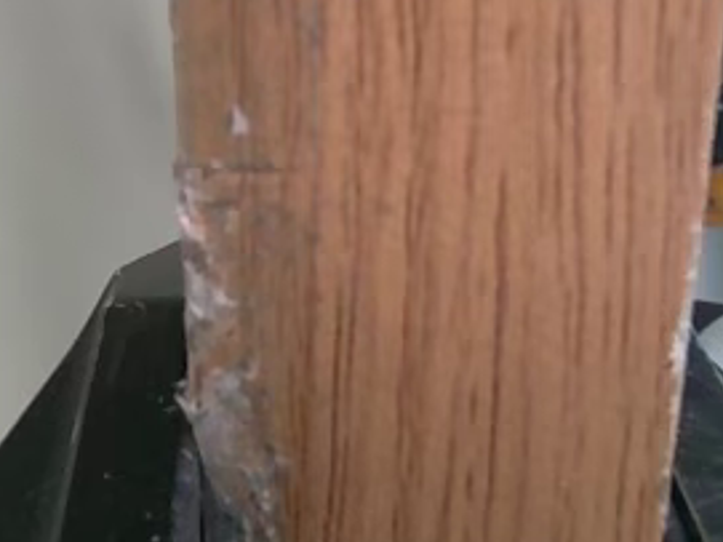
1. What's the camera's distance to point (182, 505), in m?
0.063 metres.
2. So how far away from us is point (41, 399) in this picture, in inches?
2.7 inches.
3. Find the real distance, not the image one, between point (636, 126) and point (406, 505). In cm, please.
2.4 centimetres.
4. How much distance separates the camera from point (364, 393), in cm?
5.7 centimetres.
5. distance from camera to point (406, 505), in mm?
59 millimetres.
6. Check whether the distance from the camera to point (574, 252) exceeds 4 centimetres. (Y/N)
Y.
